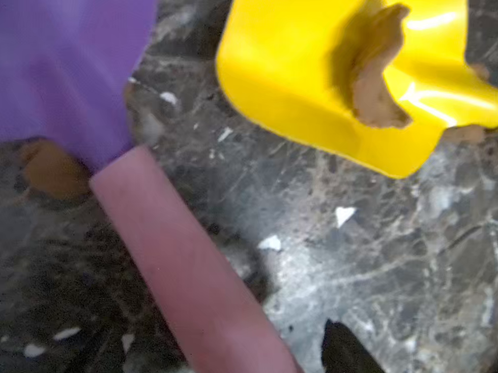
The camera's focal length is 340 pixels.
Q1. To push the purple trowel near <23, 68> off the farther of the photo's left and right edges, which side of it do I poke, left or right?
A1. left

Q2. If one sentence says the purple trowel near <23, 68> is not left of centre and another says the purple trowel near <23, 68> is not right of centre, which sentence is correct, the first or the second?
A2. the second

